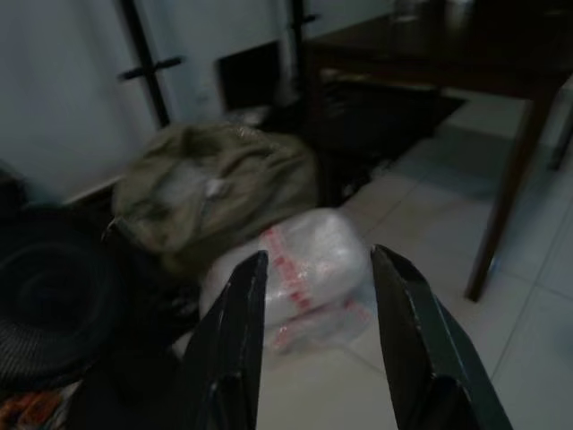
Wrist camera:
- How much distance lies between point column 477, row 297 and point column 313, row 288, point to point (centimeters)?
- 55.4 centimeters
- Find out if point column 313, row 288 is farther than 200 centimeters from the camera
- no
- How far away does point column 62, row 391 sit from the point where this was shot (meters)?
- 0.992 meters
